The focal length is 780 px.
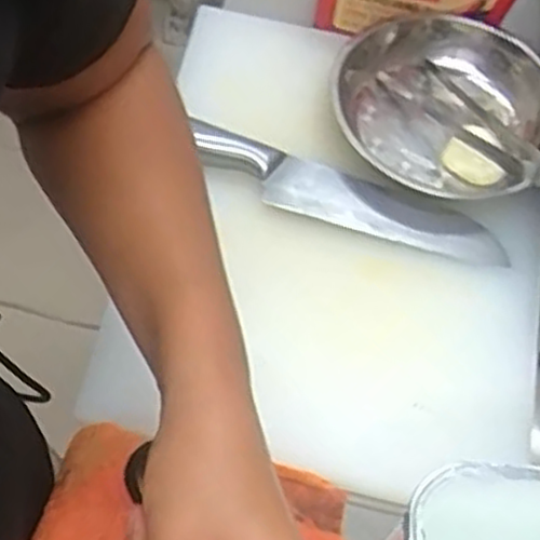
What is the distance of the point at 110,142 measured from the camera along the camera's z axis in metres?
0.355

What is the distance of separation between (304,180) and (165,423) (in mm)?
284

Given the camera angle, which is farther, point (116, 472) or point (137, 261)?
point (116, 472)

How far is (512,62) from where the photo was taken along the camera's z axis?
23.74 inches

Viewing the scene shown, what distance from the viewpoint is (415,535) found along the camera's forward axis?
13.44 inches

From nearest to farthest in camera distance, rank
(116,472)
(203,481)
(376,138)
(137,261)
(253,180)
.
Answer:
(203,481)
(137,261)
(116,472)
(253,180)
(376,138)

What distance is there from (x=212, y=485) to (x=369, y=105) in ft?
1.300

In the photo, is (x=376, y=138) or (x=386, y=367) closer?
(x=386, y=367)

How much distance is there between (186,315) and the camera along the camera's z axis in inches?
12.79

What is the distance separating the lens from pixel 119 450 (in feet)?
1.414

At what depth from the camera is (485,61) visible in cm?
61.5

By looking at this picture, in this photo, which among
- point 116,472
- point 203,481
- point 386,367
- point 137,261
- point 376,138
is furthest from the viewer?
point 376,138

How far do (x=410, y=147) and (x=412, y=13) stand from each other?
0.102 meters

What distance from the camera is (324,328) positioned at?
20.02 inches

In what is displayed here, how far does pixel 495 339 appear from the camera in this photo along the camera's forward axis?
514mm

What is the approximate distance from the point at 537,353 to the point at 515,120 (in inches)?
6.94

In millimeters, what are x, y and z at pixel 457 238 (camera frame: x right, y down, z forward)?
(123, -18, 556)

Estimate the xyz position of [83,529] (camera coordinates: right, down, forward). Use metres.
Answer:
(-0.103, 0.143, 0.406)

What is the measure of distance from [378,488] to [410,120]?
27.4 cm

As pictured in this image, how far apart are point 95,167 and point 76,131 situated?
0.72 inches

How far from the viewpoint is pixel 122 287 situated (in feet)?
1.139

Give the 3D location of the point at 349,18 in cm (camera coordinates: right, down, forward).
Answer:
(5.5, -18.4, 64.0)

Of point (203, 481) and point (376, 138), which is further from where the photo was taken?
point (376, 138)
